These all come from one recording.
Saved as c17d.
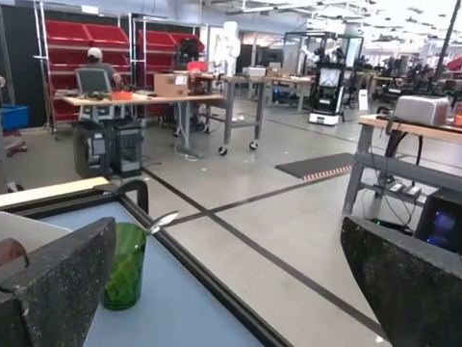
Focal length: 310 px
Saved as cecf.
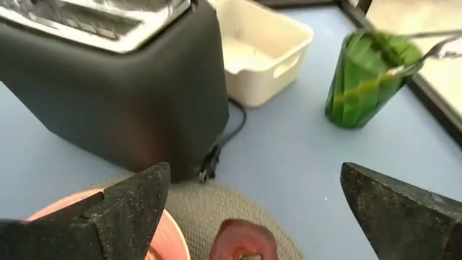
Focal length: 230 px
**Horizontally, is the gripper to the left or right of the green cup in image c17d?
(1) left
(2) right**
2

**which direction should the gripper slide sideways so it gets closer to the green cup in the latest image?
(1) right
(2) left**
1

